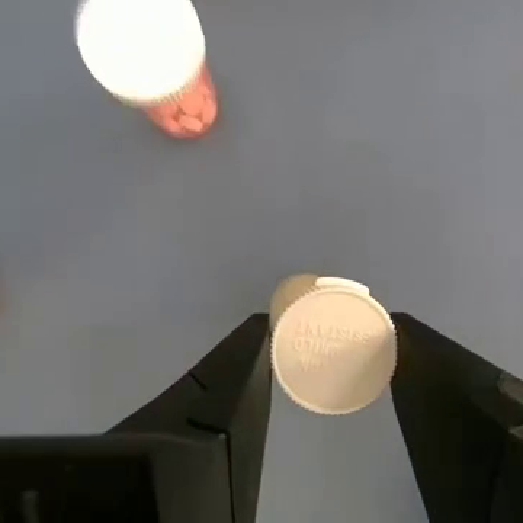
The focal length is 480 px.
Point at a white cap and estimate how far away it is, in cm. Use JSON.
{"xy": [140, 35], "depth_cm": 10.2}
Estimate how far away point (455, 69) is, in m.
0.17
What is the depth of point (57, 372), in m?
0.17
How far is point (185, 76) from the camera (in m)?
0.11
